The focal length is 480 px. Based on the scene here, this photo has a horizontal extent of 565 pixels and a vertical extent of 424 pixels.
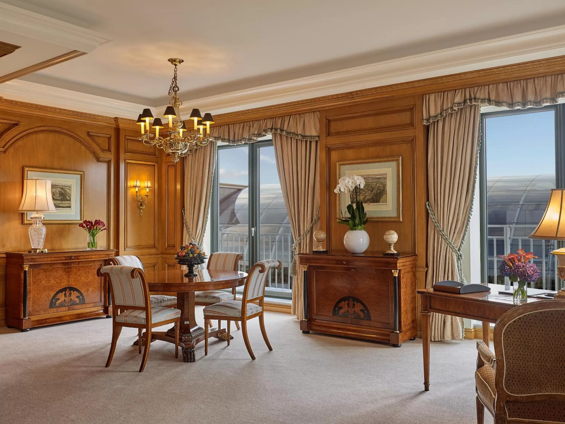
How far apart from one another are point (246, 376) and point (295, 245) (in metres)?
2.43

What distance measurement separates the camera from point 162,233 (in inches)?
296

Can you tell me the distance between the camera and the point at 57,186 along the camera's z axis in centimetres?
630

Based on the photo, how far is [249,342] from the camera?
4.66m

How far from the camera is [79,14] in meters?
3.93

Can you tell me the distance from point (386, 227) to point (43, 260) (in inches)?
158

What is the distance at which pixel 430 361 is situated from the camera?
166 inches

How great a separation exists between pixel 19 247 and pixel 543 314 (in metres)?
5.84

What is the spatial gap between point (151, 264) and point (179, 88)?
9.59 ft

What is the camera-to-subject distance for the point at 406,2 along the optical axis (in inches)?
146

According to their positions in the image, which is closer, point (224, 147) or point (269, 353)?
point (269, 353)

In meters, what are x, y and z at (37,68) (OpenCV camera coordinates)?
(-2.25, -1.32, 4.41)

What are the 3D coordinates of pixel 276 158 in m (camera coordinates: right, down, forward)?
(-0.08, -0.71, 6.30)

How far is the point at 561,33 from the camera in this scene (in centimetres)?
399

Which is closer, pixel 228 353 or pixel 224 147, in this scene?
pixel 228 353

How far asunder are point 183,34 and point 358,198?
100 inches

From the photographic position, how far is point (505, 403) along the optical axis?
2215 millimetres

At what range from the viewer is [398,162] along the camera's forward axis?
5.32m

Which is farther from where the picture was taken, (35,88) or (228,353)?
(35,88)

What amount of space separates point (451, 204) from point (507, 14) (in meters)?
1.87

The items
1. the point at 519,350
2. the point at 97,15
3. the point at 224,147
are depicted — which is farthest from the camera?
the point at 224,147

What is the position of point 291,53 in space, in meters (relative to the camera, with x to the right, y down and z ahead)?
(0.09, -1.62, 4.88)

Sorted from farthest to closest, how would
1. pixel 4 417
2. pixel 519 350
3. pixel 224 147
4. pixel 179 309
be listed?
1. pixel 224 147
2. pixel 179 309
3. pixel 4 417
4. pixel 519 350
